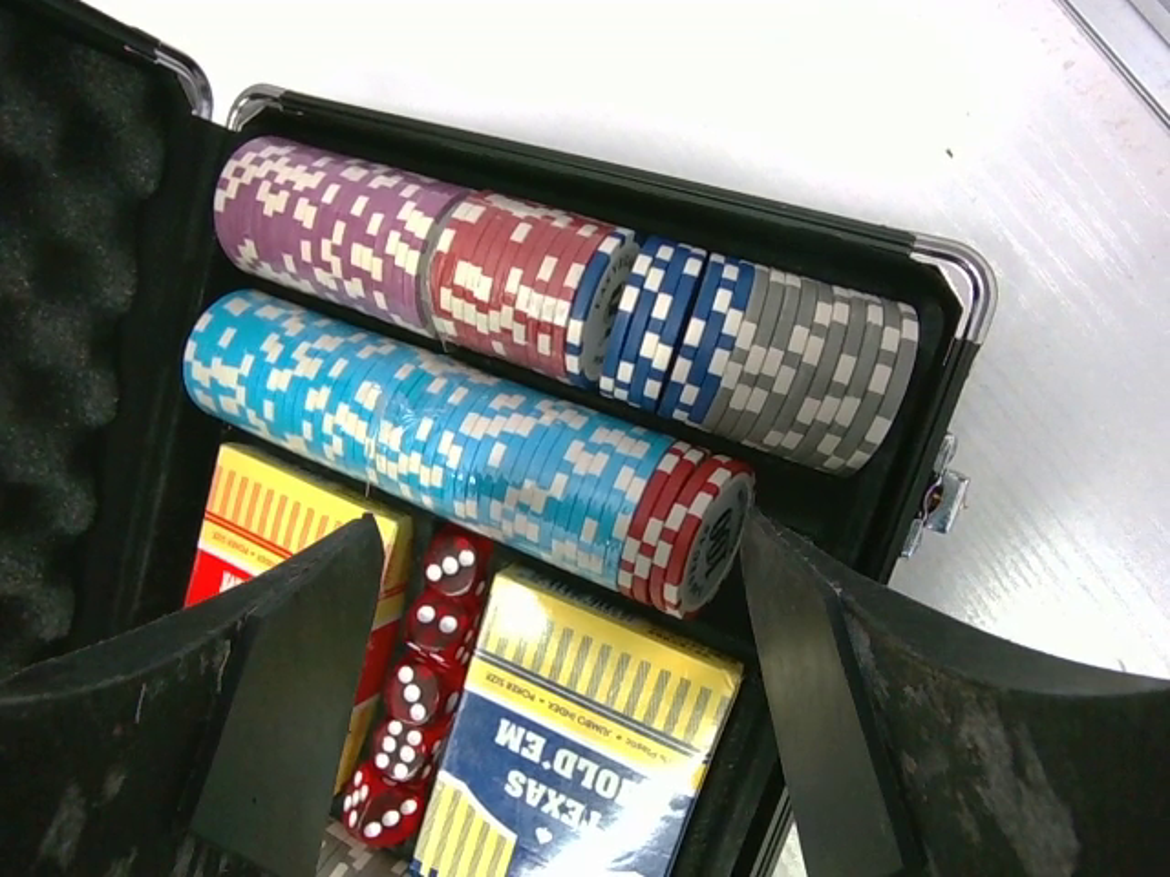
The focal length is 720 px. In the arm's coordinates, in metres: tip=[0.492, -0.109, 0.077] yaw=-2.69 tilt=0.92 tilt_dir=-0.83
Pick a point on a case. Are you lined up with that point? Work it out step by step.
Case: at (112, 141)
Spot straight below the gripper: (581, 530)
Offset right in the image: about -0.126 m
Offset up in the image: about 0.101 m
Image right, in the arm's axes = (cos(yaw), sin(yaw)) = (cos(-2.69), sin(-2.69)) = (-0.900, -0.436)
Image up, in the arm's axes = (-sin(yaw), cos(yaw)) = (0.436, -0.900)
Move = offset right * image right + offset up * image up = -0.126 * (-0.900, -0.436) + 0.101 * (0.436, -0.900) = (0.157, -0.036) m
Goal = tip + move = (0.492, -0.109) + (0.157, -0.036) = (0.649, -0.145) m
Length of the move = sqrt(0.157^2 + (-0.036)^2) = 0.161 m
Lined up (within 0.02 m)? 0.161 >= 0.02, so no
